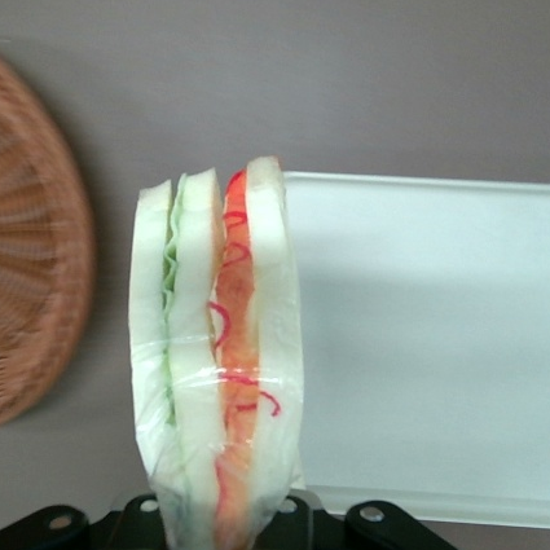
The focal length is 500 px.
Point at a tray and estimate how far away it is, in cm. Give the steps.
Location: (488, 319)
Endpoints: (471, 521), (487, 183)
Size in pixels = sqrt((487 - 471)^2 + (521 - 183)^2) = 338 px
Actual size ≈ 26.9 cm
Distance from the camera = focal length * actual size / size in pixels = 500 * 26.9 / 338 = 39.8 cm
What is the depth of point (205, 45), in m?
0.338
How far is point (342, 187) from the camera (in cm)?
35.2
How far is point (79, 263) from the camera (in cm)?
31.6
